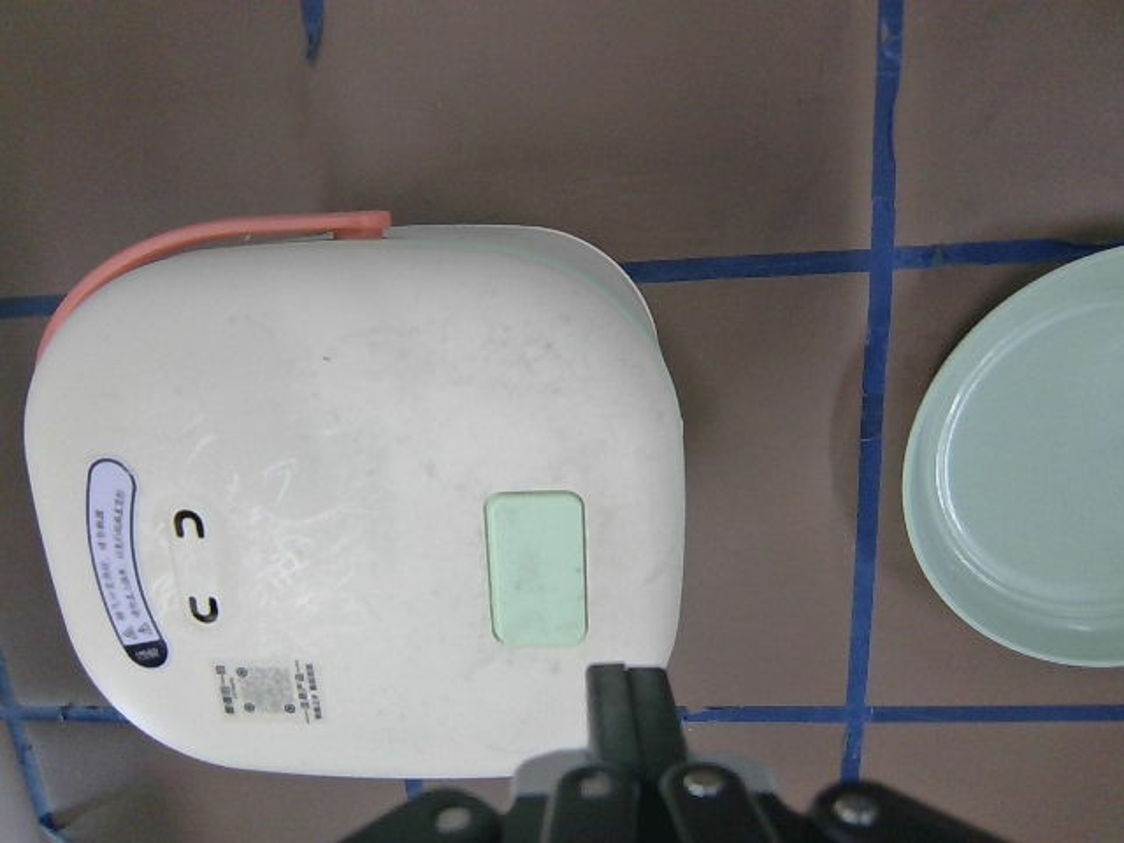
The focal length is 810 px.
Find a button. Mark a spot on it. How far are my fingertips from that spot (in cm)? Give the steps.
Where the fingertips would meet: pixel (627, 721), depth ≈ 16.0 cm
Button: pixel (536, 527), depth ≈ 20.9 cm
Forward = object depth − fingertip depth = 20.9 − 16.0 = 4.9 cm
Right of the fingertips ≈ -2.0 cm
Down from the fingertips ≈ -3.1 cm
Straight-line distance = √(forward² + right² + down²) = √(4.9² + (-2.0)² + (-3.1)²) = 6.1 cm
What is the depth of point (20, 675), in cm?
46.6
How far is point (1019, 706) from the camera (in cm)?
42.2
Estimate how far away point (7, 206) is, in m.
0.385
